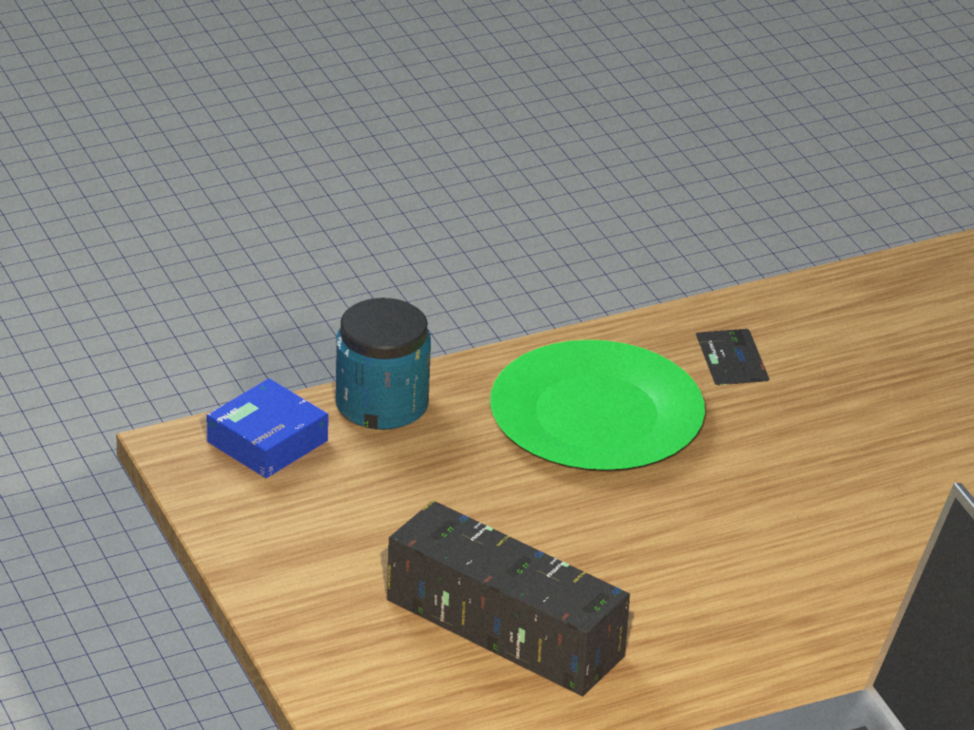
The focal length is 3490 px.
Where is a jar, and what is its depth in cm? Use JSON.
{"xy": [382, 363], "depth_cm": 320.3}
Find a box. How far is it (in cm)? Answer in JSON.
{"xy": [267, 428], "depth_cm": 319.5}
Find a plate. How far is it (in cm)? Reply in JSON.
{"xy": [597, 404], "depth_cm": 329.1}
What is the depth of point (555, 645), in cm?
295.2
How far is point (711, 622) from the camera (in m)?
3.049
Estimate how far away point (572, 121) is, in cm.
537.1
